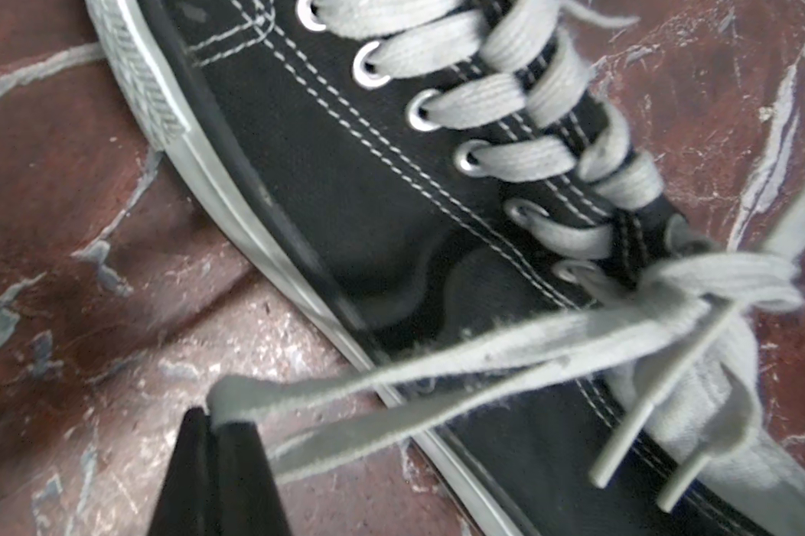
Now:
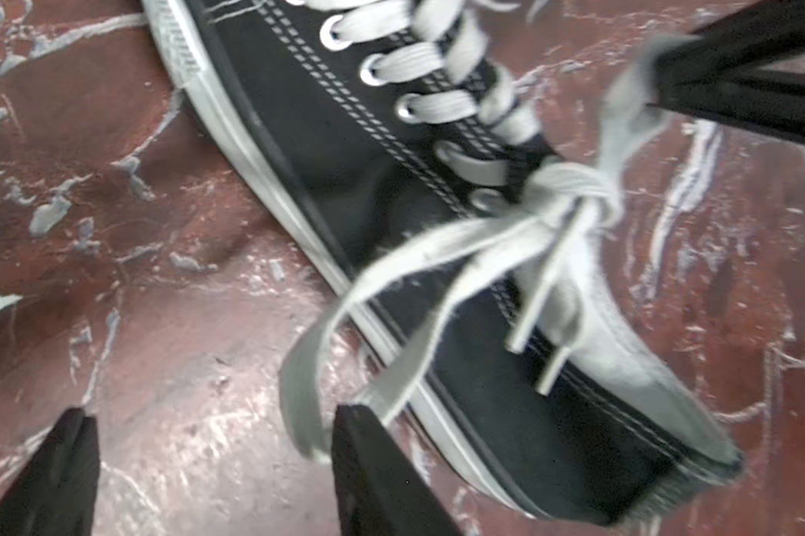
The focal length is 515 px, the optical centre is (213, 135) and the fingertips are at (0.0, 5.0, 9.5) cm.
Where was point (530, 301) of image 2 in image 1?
[640, 407]
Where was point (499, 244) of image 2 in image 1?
[603, 348]
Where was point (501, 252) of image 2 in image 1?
[607, 360]
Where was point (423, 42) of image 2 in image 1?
[498, 74]
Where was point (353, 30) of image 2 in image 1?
[397, 61]
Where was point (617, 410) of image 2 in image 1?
[739, 528]
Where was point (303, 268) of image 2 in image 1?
[327, 353]
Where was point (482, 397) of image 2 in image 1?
[566, 516]
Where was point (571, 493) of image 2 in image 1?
out of view
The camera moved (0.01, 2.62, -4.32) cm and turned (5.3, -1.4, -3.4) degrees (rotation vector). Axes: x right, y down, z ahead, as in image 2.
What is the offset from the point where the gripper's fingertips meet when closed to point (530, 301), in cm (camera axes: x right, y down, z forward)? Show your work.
Same point in image 1: (640, 407)
Lens distortion: small
With the camera's turn undone = (640, 407) rotated by (-5.3, 1.4, 3.4) degrees = (668, 506)
Parallax in y = 506 - 301 = 205 px
Pixels from centre = 506 - 135 = 371 px
Depth = (focal length · move down - pixels from centre · move ahead) / parallax = (515 · 2.62 - 371 · (-4.32)) / 205 = (1349.3 - (-1602.72)) / 205 = 2952.02 / 205 = 14.4 cm
Right of the camera ≈ 8.9 cm
Down from the camera ≈ 4.3 cm
From the fingertips = (right, down, depth) - fingertips = (8.9, 4.3, 14.4) - (0.0, 5.0, 9.5) = (8.9, -0.7, 4.9) cm
Between the fingers? no
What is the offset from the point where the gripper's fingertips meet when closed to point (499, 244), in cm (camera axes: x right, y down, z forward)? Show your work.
Same point in image 1: (603, 348)
Lens distortion: small
With the camera's turn undone = (603, 348) rotated by (-5.3, 1.4, 3.4) degrees = (627, 436)
Parallax in y = 436 - 244 = 192 px
Pixels from centre = 436 - 135 = 301 px
Depth = (focal length · move down - pixels from centre · move ahead) / parallax = (515 · 2.62 - 301 · (-4.32)) / 192 = (1349.3 - (-1300.32)) / 192 = 2649.62 / 192 = 13.8 cm
Right of the camera ≈ 7.7 cm
Down from the camera ≈ 2.7 cm
From the fingertips = (right, down, depth) - fingertips = (7.7, 2.7, 13.8) - (0.0, 5.0, 9.5) = (7.7, -2.3, 4.3) cm
Between the fingers? no
